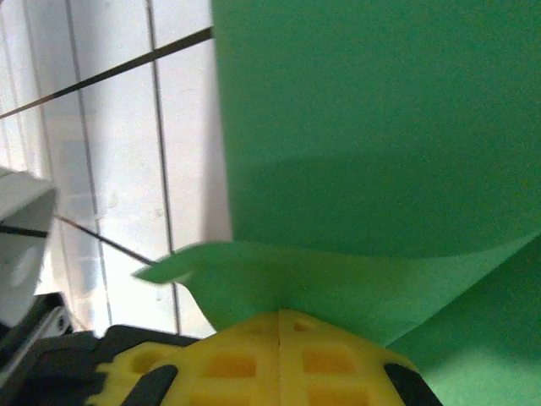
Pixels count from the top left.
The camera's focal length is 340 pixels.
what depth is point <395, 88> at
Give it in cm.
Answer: Around 7.4 centimeters.
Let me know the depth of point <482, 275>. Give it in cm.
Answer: Estimated at 6.7 centimeters.
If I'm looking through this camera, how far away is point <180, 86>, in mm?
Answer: That's 132 millimeters.
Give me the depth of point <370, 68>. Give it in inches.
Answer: The camera is 3.0 inches from point <370, 68>.
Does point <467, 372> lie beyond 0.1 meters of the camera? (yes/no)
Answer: no
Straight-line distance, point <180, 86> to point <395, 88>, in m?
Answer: It's about 0.089 meters.
